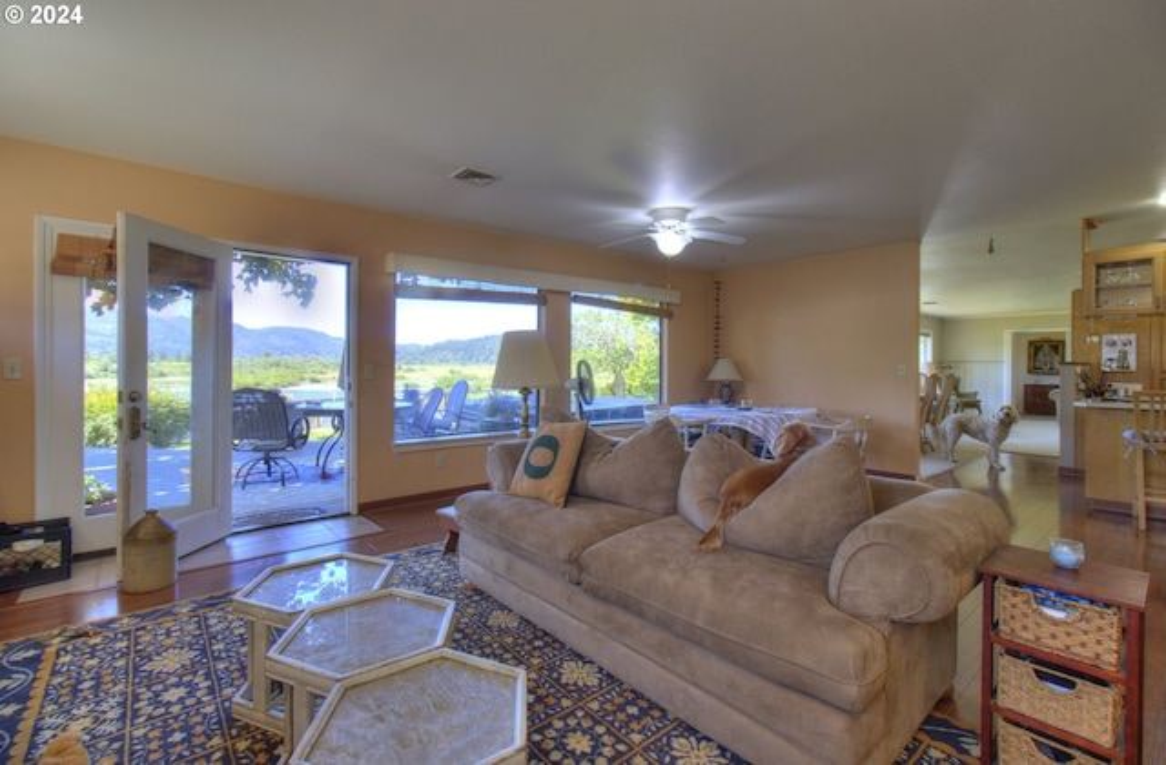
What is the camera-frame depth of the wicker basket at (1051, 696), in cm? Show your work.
Opposite edges: (994, 673), (1122, 715)
Real span across the view ≈ 34.9 cm
Span in pixels = √((1122 - 994)² + (715 - 673)²) = 135 px
Focal length ≈ 540 px
Distance from the camera = focal length × real span / span in pixels = 540 × 34.9 / 135 = 139.6 cm
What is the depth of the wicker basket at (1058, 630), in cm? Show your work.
Opposite edges: (994, 607), (1124, 641)
Real span across the view ≈ 34.8 cm
Span in pixels = √((1124 - 994)² + (641 - 607)²) = 134 px
Distance from the camera = focal length × real span / span in pixels = 540 × 34.8 / 134 = 140.2 cm
